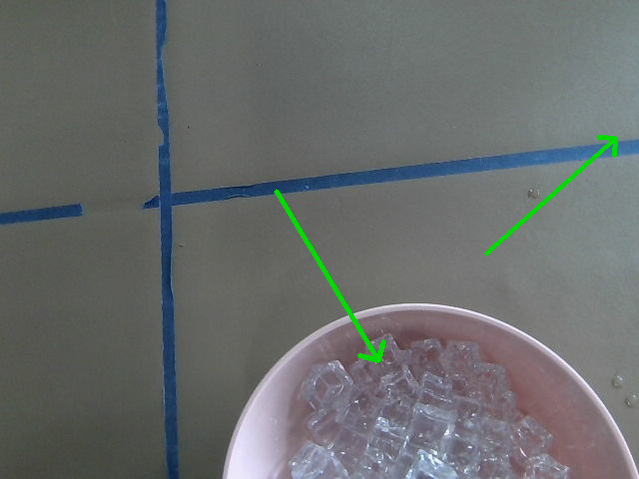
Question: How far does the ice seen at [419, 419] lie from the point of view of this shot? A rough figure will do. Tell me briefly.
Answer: 0.28 metres.

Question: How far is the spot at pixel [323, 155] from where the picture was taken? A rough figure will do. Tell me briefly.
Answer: Approximately 0.35 metres.

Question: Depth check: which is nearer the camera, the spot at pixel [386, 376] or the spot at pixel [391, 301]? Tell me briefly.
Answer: Pretty sure it's the spot at pixel [386, 376].

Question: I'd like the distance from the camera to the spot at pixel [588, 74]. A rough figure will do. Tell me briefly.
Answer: Looks like 0.33 metres.

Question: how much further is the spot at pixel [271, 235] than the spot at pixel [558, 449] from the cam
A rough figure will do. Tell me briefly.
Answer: Close to 0.08 metres.

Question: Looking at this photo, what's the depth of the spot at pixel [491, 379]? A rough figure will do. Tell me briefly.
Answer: About 0.28 metres.

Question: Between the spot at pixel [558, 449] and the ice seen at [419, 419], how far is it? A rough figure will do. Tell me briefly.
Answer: It comes to 0.08 metres.

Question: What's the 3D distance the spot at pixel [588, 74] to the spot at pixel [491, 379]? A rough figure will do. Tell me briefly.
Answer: Estimated: 0.23 metres.

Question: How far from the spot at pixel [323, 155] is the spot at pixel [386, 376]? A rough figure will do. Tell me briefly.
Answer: Roughly 0.17 metres.

